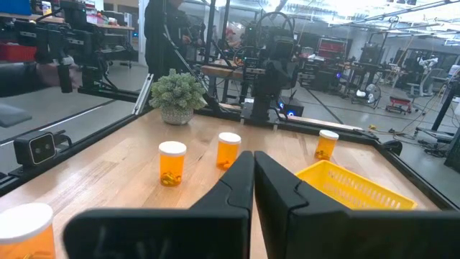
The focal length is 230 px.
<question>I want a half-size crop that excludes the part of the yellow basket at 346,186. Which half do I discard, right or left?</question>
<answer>right</answer>
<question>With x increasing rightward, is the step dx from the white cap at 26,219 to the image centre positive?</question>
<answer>yes</answer>
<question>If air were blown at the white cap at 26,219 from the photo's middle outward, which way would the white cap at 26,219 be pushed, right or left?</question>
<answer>left</answer>
